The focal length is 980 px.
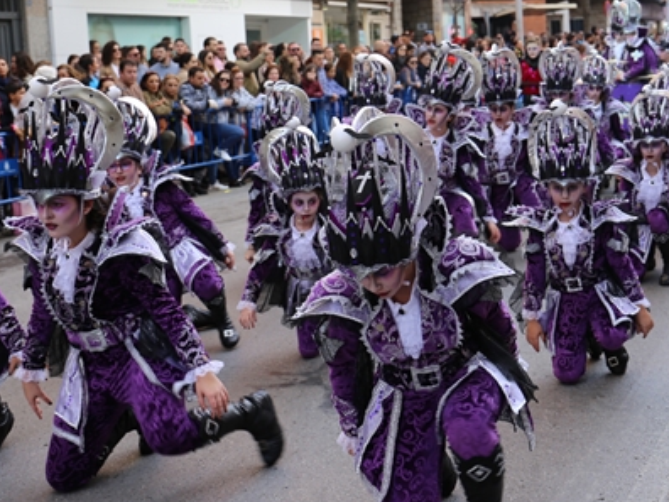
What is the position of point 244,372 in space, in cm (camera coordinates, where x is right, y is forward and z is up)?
(-56, 623, -75)

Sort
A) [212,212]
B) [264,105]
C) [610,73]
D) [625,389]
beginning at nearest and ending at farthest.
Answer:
[625,389] → [264,105] → [610,73] → [212,212]

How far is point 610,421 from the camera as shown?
5.00 m

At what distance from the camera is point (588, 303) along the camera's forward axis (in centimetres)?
553

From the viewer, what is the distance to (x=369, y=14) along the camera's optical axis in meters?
29.2

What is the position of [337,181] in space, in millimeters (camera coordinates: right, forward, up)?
(10, 3459, 244)

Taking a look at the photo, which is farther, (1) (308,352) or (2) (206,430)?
(1) (308,352)

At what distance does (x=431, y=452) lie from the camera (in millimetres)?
3791

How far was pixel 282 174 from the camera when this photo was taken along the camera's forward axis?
611 cm

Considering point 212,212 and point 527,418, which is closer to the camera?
point 527,418

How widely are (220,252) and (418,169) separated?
3256 millimetres

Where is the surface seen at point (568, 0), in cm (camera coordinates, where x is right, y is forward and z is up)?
(1161, 4757, 1241)

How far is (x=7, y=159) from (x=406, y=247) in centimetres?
851

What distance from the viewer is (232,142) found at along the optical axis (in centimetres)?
1397

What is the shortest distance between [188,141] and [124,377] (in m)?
9.01

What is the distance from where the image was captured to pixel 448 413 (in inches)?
143

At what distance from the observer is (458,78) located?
26.4 feet

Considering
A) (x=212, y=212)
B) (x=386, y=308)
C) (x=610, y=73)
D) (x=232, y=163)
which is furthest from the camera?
(x=232, y=163)

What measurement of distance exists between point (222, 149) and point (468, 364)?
10565mm

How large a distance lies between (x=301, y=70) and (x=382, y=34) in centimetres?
1555

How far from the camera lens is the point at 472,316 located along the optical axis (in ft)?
12.3

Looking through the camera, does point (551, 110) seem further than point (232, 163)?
No

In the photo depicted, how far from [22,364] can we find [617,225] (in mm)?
3238
